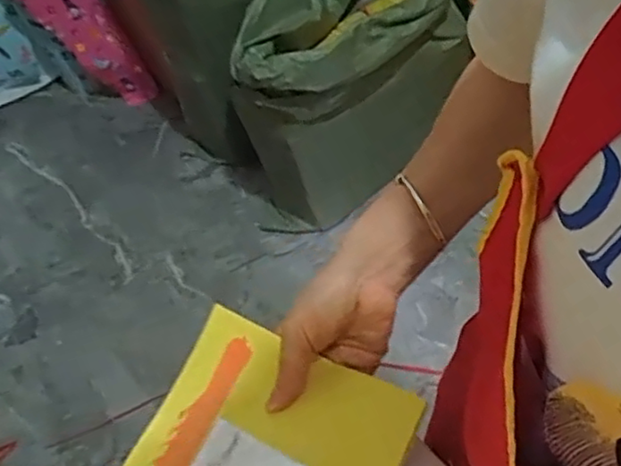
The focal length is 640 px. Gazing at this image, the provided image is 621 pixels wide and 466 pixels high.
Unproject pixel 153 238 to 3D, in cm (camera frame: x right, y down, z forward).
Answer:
(-37.9, 0.9, 170.6)

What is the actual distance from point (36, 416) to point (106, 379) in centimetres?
14.5

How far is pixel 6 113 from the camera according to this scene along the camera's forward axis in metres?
2.065

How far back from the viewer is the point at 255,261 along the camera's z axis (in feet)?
5.327

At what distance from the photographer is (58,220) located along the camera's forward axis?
1.797 metres

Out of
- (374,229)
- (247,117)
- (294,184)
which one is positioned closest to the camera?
(374,229)

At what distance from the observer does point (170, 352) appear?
1529 millimetres

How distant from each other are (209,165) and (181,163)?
0.284 ft

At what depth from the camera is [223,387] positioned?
43.6 centimetres

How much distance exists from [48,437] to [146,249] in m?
0.462

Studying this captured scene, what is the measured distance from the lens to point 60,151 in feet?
6.300

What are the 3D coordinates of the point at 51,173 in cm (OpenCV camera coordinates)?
(-68.1, -16.5, 188.9)

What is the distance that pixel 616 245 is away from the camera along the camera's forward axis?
16.8 cm

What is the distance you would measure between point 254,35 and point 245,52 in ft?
0.266

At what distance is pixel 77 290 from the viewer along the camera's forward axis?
5.443 feet

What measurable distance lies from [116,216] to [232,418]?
4.580 feet

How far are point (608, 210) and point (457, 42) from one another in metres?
1.349

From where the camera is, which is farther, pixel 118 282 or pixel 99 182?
pixel 99 182

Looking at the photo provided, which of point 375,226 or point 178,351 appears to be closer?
point 375,226

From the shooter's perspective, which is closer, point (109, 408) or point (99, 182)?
point (109, 408)

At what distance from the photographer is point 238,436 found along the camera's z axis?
423mm

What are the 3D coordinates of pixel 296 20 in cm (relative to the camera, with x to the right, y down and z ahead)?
(-2.8, -45.5, 136.6)

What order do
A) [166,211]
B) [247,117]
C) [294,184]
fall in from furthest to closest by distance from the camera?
1. [166,211]
2. [294,184]
3. [247,117]
